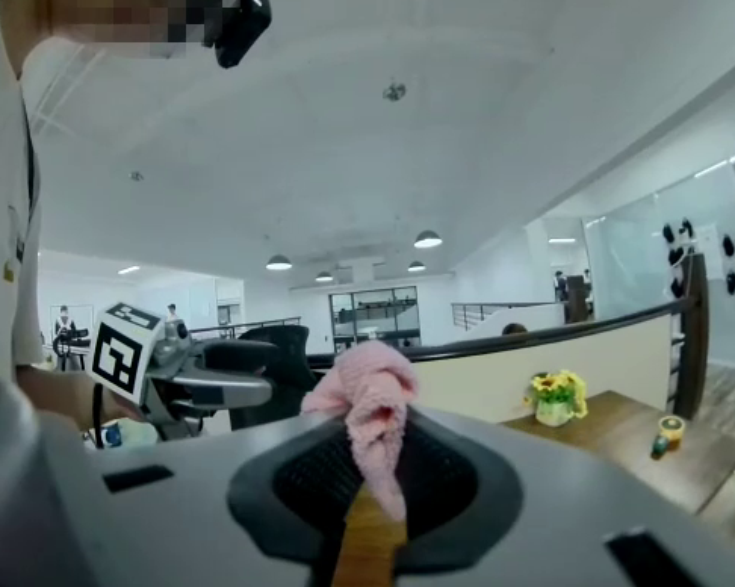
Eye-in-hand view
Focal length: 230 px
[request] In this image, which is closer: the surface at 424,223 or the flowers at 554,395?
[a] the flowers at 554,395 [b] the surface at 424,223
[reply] [a]
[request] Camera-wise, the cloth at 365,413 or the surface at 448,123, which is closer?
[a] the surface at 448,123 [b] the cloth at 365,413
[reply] [b]
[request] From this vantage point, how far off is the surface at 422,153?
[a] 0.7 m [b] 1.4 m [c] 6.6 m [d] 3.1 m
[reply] [d]
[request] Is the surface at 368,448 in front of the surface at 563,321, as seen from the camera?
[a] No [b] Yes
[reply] [b]
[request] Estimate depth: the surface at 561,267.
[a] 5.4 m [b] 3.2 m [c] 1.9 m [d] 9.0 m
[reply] [b]
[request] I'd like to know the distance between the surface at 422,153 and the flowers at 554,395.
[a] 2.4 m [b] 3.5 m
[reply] [b]
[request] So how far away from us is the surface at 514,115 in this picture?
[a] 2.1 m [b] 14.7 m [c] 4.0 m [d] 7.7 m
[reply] [a]
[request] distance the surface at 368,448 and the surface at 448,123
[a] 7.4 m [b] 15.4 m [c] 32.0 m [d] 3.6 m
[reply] [d]
